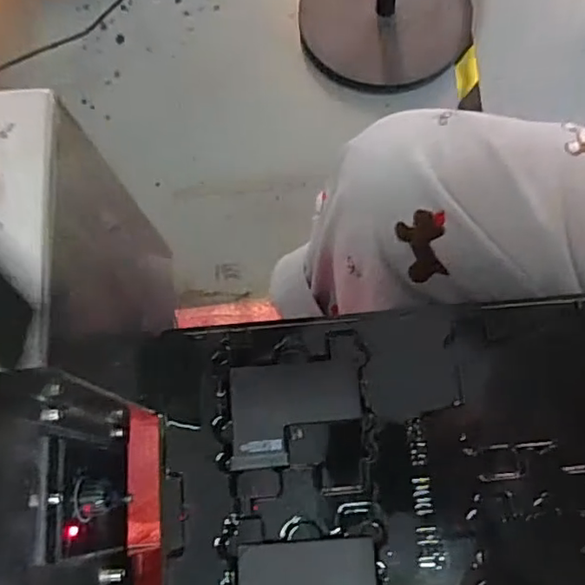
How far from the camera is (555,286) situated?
41.1 centimetres

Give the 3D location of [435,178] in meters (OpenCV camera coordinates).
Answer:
(0.109, -0.086, 0.443)

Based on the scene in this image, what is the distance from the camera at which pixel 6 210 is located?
0.191 metres

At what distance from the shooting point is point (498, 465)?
0.317m

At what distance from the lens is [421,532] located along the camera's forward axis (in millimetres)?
306

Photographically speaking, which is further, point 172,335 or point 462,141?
point 462,141

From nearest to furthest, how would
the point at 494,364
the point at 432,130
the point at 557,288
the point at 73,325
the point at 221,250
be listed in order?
the point at 494,364, the point at 557,288, the point at 432,130, the point at 73,325, the point at 221,250

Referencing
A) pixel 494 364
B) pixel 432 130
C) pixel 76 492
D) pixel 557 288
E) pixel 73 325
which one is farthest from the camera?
pixel 73 325

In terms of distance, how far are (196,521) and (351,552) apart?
90 mm

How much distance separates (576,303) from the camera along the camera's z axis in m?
0.335

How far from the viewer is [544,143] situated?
0.444m

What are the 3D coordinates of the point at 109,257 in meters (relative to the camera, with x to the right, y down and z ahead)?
(-0.174, -0.032, 0.584)

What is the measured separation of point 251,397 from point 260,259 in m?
0.768

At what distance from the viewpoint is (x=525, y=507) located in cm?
30.5

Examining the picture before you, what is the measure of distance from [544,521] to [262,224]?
2.871ft

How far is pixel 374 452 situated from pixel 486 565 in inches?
3.42

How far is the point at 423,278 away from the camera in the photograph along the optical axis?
48.0cm

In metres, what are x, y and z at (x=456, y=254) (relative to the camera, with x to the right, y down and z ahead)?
(0.131, -0.030, 0.454)

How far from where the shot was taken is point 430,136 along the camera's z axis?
0.456m

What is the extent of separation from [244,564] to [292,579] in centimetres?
2.8

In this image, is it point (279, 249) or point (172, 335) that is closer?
point (172, 335)

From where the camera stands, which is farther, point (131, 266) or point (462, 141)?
point (131, 266)

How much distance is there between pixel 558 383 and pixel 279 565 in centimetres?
19.3
